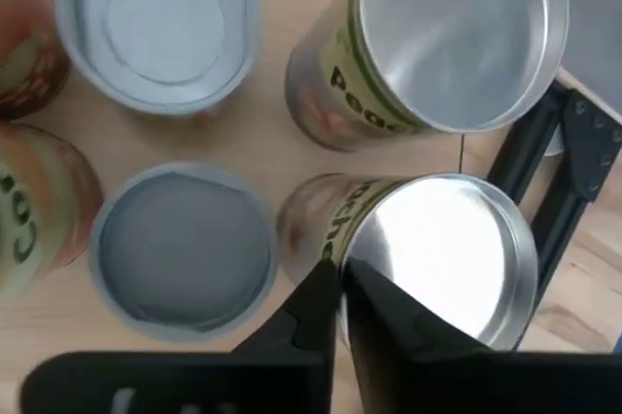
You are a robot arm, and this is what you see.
Input: If the arm adds an item to the right end of the row formed by the grey-topped can near (180, 253) and the silver-topped can near (440, 275), which one does it go next to, the grey-topped can near (180, 253) or the silver-topped can near (440, 275)?
Output: the silver-topped can
Input: To bring the grey-topped can near (180, 253) horizontally closer to the silver-topped can near (440, 275), is moving it leftward in the image the wrong way?
Output: yes
